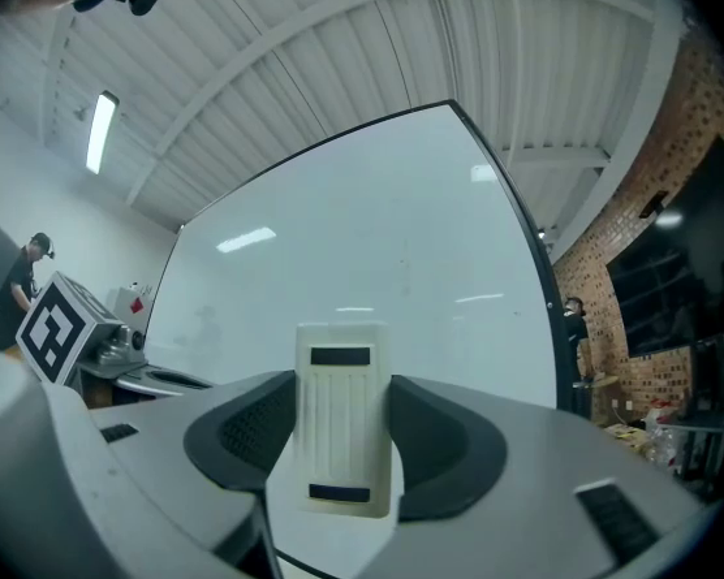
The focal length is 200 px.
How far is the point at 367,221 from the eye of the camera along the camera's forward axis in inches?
11.53

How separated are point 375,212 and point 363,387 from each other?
26.1cm

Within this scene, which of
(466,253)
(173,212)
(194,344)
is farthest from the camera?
(173,212)

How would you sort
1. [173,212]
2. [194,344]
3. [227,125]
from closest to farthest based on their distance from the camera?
[194,344], [227,125], [173,212]

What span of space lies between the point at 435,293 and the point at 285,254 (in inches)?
10.20

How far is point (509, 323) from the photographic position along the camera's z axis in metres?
0.182

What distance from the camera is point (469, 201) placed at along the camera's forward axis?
24.0cm

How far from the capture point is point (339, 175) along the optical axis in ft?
1.183

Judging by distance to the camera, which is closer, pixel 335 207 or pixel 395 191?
pixel 395 191

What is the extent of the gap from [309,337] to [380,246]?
19.8cm

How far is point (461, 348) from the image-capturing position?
0.194m

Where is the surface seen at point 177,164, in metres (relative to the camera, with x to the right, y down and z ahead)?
(-1.858, -1.266, 1.299)

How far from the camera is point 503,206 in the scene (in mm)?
219

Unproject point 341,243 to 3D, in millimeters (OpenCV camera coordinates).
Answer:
(-31, -70, 297)

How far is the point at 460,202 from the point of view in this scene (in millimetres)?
245

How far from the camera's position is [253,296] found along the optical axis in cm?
33.5

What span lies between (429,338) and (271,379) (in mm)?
170

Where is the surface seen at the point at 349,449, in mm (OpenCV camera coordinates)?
(-5, 77, 81)

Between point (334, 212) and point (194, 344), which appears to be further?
point (194, 344)

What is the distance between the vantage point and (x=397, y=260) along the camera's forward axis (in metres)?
0.253

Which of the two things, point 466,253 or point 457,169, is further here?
point 457,169

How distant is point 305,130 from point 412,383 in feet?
6.000

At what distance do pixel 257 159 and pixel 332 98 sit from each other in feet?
2.986
